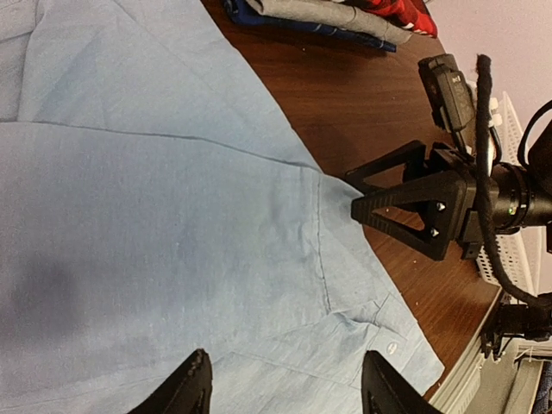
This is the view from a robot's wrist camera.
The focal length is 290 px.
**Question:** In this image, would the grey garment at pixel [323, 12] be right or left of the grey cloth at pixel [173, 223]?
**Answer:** Right.

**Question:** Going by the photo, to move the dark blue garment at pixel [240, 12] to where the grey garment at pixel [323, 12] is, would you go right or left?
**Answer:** Right.

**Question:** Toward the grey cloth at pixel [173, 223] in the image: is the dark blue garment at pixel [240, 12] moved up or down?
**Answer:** Down.

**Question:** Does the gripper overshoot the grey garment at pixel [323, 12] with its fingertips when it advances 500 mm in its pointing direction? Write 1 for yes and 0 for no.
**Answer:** 1

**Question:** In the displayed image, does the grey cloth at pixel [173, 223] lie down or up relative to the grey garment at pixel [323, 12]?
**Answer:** Down.

